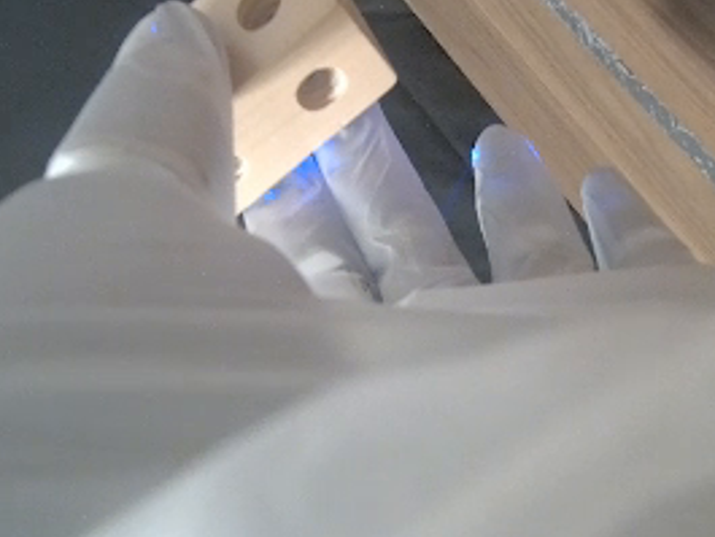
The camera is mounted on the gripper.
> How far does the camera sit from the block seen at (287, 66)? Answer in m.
Approx. 0.125 m.
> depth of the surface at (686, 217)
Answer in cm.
Approx. 30.6 cm.
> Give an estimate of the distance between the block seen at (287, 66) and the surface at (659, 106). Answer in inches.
Approx. 7.9 in.
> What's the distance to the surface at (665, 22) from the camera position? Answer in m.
Approx. 0.211 m.
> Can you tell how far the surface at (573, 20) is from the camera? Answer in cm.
Approx. 28.1 cm.
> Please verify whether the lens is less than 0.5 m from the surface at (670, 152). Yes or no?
Yes.
